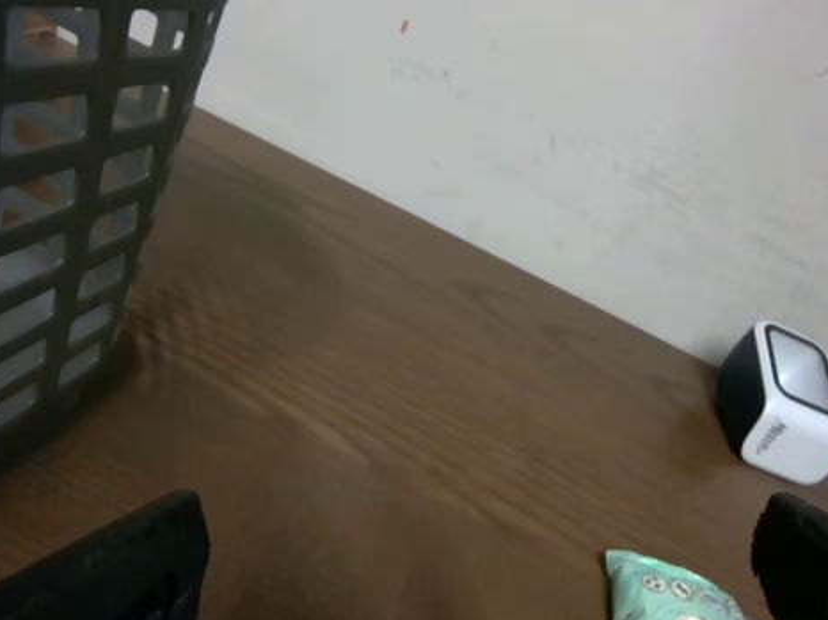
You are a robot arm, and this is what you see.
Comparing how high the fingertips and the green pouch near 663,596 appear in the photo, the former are higher.
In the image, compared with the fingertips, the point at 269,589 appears lower.
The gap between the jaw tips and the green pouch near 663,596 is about 0.243 metres.
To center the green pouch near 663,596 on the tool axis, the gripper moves 0.095 metres to the right and 0.182 metres down.
